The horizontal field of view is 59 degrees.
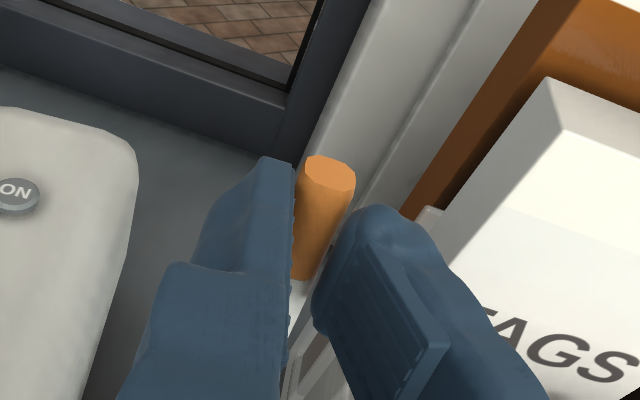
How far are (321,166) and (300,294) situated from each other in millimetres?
37

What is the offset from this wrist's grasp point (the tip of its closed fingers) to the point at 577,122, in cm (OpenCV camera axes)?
(8.7, -2.8, 1.8)

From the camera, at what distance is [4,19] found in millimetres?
454

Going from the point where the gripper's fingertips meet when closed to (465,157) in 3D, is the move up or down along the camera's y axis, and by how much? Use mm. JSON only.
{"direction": "up", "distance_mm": 22}

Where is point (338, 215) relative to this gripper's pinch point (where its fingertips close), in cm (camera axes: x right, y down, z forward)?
(1.5, -0.1, -1.3)

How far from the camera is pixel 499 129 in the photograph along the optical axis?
0.214 meters

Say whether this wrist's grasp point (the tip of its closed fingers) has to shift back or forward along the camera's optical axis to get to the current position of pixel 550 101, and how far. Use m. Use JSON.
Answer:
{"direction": "forward", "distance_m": 0.024}

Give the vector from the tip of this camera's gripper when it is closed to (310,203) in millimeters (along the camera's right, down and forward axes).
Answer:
(8, -4, -16)

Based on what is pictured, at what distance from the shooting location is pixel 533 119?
181 millimetres

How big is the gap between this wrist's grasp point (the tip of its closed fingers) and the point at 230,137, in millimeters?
369

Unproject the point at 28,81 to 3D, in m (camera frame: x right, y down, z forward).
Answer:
(-0.250, -0.102, 0.488)

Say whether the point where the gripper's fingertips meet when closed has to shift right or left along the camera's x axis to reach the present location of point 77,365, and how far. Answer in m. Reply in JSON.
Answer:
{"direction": "left", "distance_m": 0.084}

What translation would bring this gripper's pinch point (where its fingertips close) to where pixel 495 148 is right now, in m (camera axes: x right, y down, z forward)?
(0.073, -0.023, 0.051)

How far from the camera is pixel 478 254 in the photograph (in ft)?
0.660

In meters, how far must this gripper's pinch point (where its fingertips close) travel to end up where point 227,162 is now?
0.363

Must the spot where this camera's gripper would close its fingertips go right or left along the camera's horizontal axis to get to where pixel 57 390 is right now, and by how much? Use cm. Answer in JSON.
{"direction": "left", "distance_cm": 8.3}

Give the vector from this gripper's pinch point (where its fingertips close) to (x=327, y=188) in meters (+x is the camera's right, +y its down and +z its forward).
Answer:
(0.012, -0.007, -0.019)

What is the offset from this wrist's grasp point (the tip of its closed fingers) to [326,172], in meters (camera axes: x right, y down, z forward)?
(0.012, -0.011, -0.014)
